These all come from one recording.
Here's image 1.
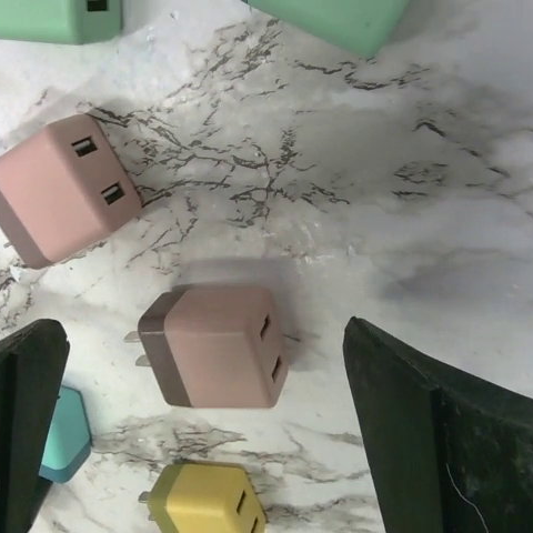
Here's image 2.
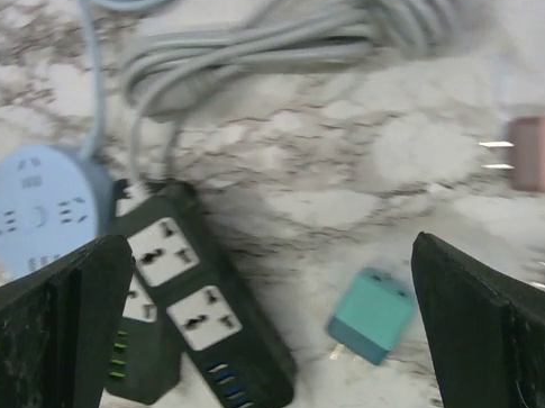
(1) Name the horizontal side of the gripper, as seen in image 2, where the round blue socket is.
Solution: Left.
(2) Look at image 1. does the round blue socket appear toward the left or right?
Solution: Left.
